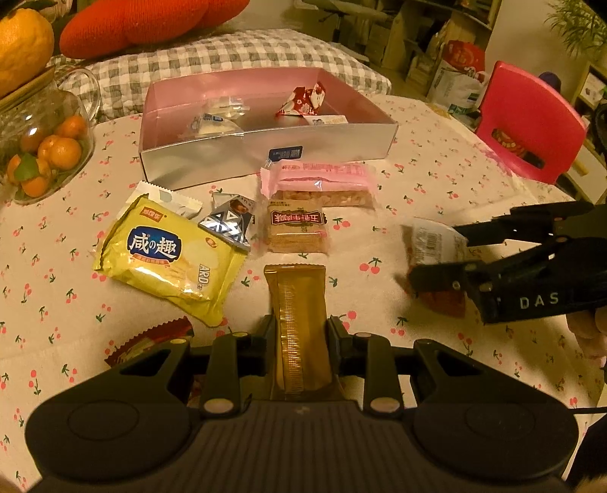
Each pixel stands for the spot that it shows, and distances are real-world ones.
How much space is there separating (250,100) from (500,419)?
408 mm

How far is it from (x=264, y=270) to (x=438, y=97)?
1.820 meters

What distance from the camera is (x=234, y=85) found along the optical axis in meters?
0.336

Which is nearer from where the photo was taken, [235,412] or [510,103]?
[235,412]

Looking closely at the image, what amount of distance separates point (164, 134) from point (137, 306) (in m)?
0.218

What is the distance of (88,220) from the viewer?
19.4 cm

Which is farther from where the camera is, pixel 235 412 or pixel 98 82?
pixel 98 82

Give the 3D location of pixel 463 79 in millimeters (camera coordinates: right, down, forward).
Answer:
(940, -1029, 1181)

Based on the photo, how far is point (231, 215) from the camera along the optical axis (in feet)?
0.610

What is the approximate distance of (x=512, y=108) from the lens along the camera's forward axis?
0.432 metres

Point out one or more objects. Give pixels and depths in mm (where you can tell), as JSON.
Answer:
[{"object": "gold-wrapped bar", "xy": [295, 300], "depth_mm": 156}, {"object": "yellow pack", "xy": [167, 258], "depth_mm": 151}, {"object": "red chair", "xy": [531, 121]}, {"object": "red wrapper", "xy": [152, 341]}, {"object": "pink pack", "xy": [322, 178], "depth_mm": 210}, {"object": "brown square pack", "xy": [295, 227], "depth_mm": 189}]

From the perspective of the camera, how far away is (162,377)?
6.7 cm

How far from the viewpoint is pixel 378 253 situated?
207 mm

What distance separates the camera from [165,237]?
0.511 feet

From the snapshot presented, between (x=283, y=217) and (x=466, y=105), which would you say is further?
(x=466, y=105)

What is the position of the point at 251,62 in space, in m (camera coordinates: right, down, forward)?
(-0.073, -0.290, 0.343)

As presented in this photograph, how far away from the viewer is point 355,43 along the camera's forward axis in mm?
1851

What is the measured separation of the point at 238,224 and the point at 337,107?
0.259m
